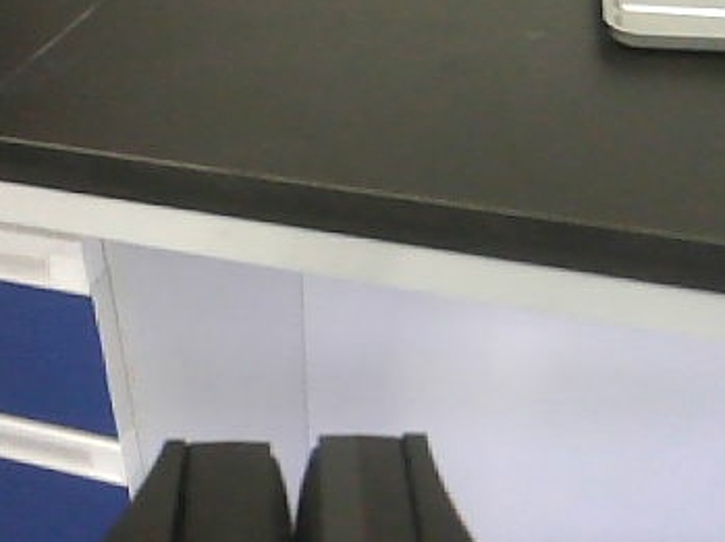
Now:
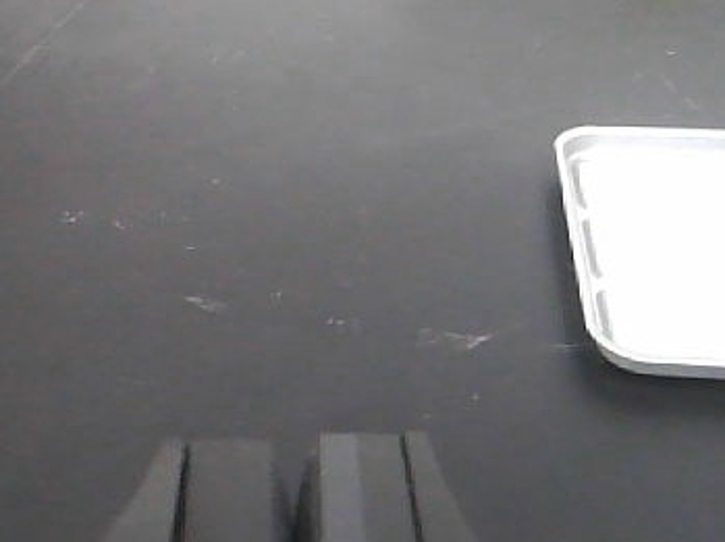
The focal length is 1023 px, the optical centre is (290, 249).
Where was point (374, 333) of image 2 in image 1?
[467, 31]
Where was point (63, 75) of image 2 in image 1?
out of view
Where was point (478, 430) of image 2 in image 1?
[530, 70]
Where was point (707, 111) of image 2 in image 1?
out of view
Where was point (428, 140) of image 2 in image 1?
out of view
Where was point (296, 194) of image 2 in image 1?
out of view
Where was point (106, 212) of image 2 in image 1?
out of view
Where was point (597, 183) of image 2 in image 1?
out of view
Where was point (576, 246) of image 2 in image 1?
out of view
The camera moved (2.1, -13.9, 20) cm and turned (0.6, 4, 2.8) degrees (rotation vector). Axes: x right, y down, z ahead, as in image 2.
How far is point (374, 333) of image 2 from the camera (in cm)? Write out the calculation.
In image 1: (467, 31)
Lens distortion: small
Corrected for the turn = (467, 31) rotated by (-0.6, -4, -2.8) degrees = (383, 38)
Disparity in y = 38 - 333 = -295 px
Pixels from centre = 38 - 249 = -211 px
Depth = (focal length * move down - pixels from centre * move ahead) / disparity = (1023 * (-13.9) - (-211) * 20) / (-295) = (-14219.7 - (-4220)) / (-295) = -9999.7 / (-295) = 33.9 cm
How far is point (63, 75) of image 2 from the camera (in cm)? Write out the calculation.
In image 1: out of view, so can't triangulate
Depth ≈ 51.2 cm
